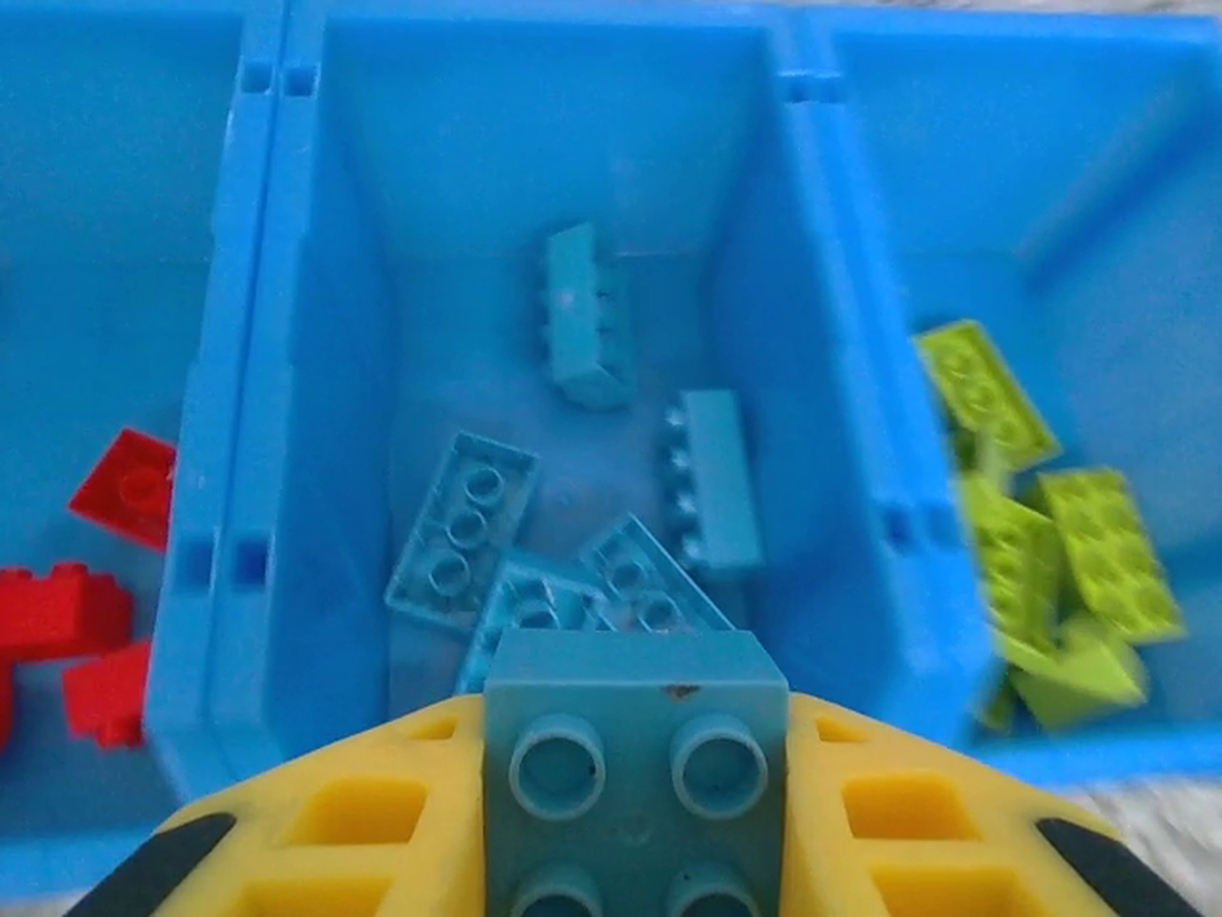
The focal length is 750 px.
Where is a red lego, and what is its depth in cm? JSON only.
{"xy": [125, 495], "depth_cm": 24.2}
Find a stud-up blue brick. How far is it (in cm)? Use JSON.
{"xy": [634, 746], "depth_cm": 7.8}
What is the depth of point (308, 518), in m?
0.18
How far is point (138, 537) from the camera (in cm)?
24.2
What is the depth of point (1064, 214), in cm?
31.1
